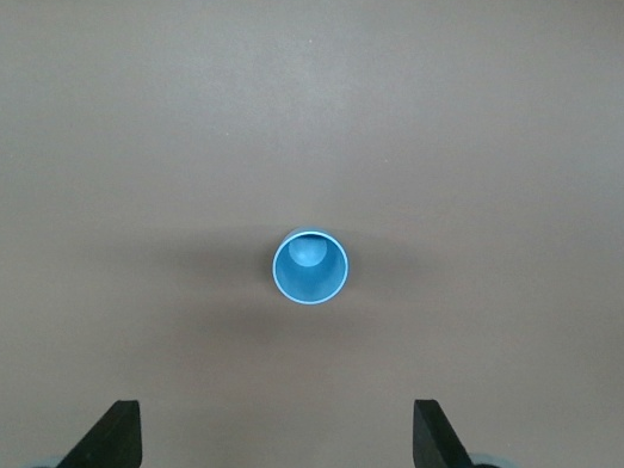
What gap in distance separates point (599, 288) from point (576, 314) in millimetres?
46

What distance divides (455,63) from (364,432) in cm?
49.7

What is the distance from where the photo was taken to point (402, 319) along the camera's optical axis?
0.611 m

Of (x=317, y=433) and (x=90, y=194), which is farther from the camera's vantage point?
(x=317, y=433)

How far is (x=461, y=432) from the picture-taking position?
0.647 m

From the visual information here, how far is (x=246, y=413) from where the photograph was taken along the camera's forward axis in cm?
62.6

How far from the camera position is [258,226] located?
1.885ft

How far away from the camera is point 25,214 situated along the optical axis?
1.821 ft

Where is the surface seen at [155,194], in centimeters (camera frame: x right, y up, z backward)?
(-19.0, 4.9, -55.9)

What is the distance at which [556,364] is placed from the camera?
2.092 ft

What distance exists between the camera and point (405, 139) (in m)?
0.562

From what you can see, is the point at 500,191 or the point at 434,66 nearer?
the point at 434,66

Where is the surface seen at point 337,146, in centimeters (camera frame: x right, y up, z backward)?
(3.0, 10.6, -55.9)

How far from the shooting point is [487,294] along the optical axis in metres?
0.611

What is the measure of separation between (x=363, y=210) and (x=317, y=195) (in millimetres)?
60

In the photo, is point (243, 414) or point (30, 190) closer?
point (30, 190)

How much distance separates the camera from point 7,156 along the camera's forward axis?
54.0cm

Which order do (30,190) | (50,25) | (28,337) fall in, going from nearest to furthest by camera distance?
1. (50,25)
2. (30,190)
3. (28,337)

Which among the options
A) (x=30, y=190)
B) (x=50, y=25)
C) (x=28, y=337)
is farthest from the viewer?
(x=28, y=337)

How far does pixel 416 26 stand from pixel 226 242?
1.123ft

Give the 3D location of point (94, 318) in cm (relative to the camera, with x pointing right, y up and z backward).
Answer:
(-27.8, -10.8, -58.6)

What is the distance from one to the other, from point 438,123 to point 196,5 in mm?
312

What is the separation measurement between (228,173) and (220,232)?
0.073 metres
